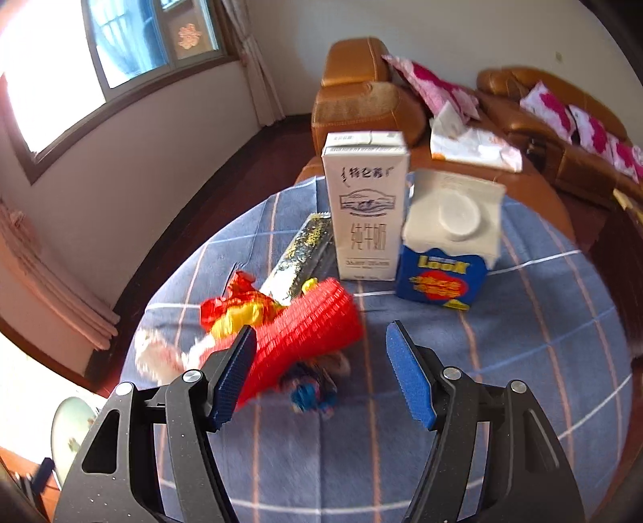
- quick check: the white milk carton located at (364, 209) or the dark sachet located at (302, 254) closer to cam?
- The white milk carton
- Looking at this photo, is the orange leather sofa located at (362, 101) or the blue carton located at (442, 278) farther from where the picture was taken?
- The orange leather sofa
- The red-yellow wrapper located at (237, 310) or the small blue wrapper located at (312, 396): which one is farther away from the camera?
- The red-yellow wrapper
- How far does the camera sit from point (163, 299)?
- 244 millimetres
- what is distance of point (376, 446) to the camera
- 140 millimetres
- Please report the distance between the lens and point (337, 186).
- 159 millimetres
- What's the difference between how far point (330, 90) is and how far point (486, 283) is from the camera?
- 649 millimetres
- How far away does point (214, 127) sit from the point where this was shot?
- 1505 millimetres
